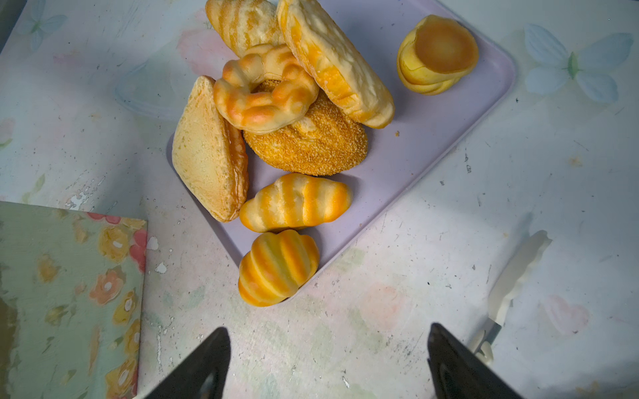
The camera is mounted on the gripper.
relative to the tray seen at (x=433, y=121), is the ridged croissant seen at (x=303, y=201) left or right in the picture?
left
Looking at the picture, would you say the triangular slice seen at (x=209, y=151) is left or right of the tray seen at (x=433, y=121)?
left
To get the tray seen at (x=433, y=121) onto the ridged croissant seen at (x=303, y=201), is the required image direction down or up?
down
